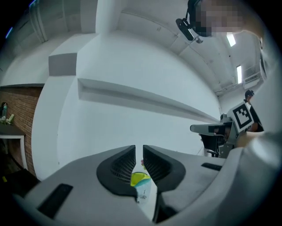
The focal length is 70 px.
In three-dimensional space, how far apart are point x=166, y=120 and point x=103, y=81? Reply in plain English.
That's roughly 847 mm.
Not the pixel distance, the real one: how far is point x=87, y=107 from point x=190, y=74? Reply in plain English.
2125 mm
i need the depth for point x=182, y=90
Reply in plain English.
Point x=182, y=90 sits about 913 mm away.
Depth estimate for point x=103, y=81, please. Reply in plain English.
517 mm, roughly.
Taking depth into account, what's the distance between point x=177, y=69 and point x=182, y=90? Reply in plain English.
Roughly 511 mm in a straight line.
